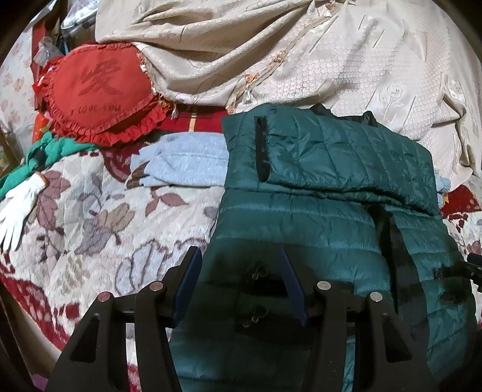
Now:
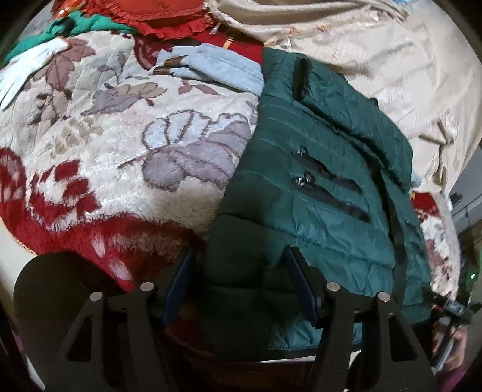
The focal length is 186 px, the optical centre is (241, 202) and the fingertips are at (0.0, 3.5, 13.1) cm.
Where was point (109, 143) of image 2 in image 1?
[94, 290]
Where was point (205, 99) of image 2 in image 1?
[167, 218]
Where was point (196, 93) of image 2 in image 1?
[160, 211]
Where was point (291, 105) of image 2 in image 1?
[256, 193]
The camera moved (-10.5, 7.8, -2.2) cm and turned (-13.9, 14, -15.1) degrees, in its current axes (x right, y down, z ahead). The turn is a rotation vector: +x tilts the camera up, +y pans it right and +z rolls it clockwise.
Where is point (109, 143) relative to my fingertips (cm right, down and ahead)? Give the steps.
In image 1: (94, 290)
Lens distortion: too large to triangulate
Depth by eye ≈ 14.6 cm
Right of the camera ≈ -13.3 cm
Down from the camera ≈ -5.9 cm
Offset = (right, down, depth) − fingertips = (-13.3, -5.9, 14.6) − (0.0, 3.5, 13.1) = (-13.3, -9.4, 1.5) cm
Would the fingertips close on that exact spot? no
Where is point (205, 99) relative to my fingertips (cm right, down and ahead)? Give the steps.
In image 1: (167, 218)
Lens distortion: large, but it mostly cancels out here
Without the rotation = (167, 218) rotated by (13.9, -14, 15.1) degrees = (110, 142)
Disparity in x = 110 − 205 = -95 px
Pixels from centre = 110 − 241 = -131 px
Depth = (focal length × move right − pixels from centre × move ahead) ÷ disparity = (186 × (-10.5) − (-131) × (-2.2)) ÷ (-95) = (-1953 − 288.2) ÷ (-95) = -2241.2 ÷ (-95) = 23.6 cm
Right of the camera ≈ -5.1 cm
Down from the camera ≈ -14.8 cm
Offset = (right, down, depth) − fingertips = (-5.1, -14.8, 23.6) − (0.0, 3.5, 13.1) = (-5.1, -18.3, 10.5) cm
Would the fingertips close on that exact spot? no
